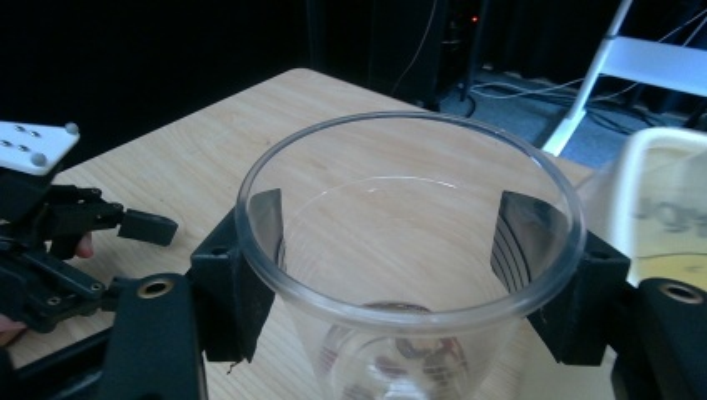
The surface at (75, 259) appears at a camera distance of 32.0 cm.
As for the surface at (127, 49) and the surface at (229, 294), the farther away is the surface at (127, 49).
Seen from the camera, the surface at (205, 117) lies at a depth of 50.4 cm.
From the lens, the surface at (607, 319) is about 7.1 cm away.
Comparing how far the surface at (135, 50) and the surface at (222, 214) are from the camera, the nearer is the surface at (222, 214).
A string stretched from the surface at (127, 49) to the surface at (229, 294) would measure 110.1 cm.
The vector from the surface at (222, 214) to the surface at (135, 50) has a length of 83.9 cm.
